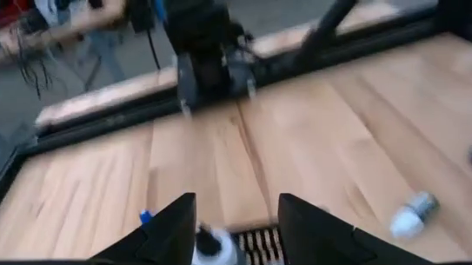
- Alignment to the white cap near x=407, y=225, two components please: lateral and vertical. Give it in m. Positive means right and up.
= 0.148, -0.074
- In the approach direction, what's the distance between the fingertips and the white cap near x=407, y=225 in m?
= 0.100
